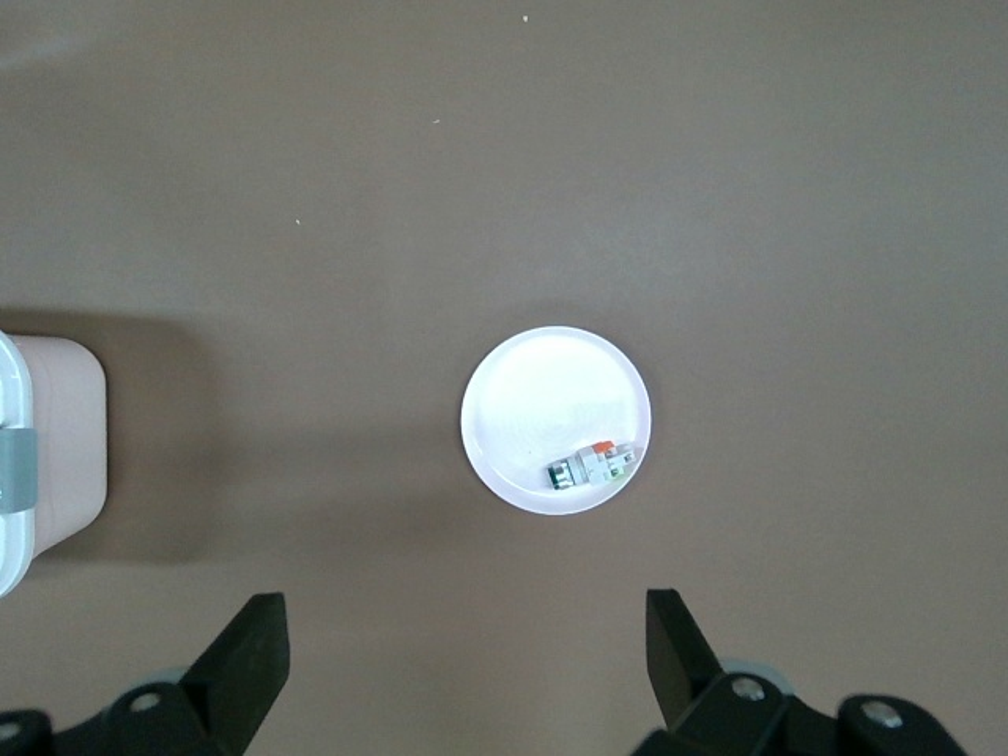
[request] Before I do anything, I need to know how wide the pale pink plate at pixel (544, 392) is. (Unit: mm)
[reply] 186 mm.
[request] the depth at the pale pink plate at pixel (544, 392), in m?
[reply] 0.602 m.
